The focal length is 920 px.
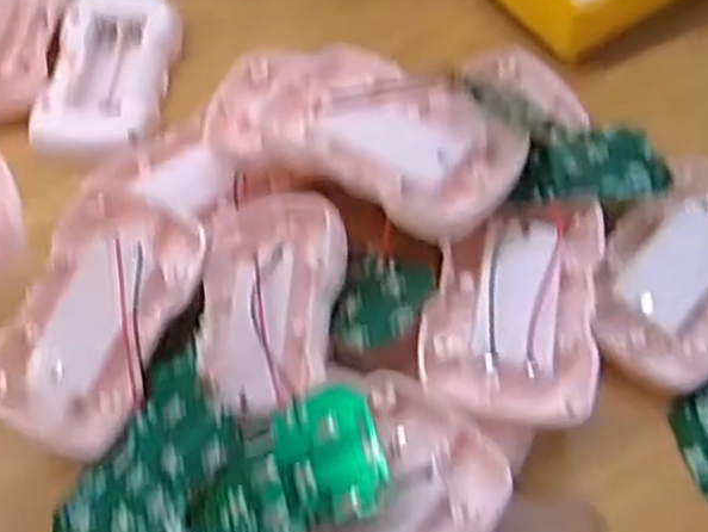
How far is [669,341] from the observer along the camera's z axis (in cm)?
33.5

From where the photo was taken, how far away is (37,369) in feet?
1.03

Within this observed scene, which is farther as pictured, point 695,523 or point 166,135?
point 166,135

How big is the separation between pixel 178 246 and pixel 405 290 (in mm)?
87

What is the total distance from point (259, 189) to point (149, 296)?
0.220ft

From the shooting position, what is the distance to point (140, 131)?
36.8cm

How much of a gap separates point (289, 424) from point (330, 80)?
134 mm

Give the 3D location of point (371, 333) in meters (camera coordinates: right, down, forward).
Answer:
(0.005, 0.021, 0.299)

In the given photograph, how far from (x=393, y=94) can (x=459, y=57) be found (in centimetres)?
8.2

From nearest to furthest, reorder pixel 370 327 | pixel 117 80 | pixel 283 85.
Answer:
pixel 370 327 → pixel 283 85 → pixel 117 80

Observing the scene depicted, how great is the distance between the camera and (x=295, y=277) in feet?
1.02

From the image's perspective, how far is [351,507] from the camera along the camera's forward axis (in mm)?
268

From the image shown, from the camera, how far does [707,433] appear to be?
324mm

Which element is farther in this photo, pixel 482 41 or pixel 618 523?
pixel 482 41

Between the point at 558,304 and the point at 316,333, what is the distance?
0.08 metres

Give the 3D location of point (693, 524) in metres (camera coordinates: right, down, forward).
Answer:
(0.107, 0.081, 0.312)

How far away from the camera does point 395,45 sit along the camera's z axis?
1.362ft

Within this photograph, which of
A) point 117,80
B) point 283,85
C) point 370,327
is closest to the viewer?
point 370,327

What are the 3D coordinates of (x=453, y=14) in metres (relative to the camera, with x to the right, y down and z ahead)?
(0.045, -0.114, 0.416)

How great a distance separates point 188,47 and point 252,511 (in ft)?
0.73

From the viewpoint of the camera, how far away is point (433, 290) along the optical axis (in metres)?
0.30

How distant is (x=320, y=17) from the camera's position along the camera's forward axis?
425mm

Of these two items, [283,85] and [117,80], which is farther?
[117,80]
